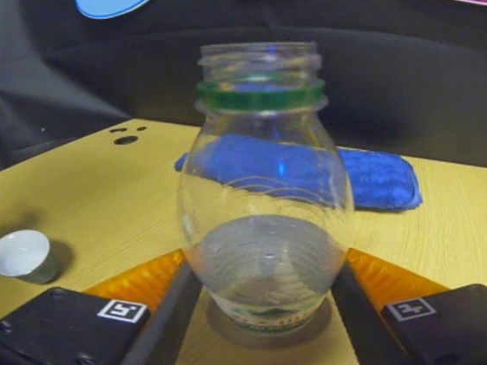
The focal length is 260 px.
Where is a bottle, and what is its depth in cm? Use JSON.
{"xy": [264, 192], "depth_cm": 8.1}
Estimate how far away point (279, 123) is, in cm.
7.9
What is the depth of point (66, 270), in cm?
18.6
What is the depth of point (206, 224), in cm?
8.8
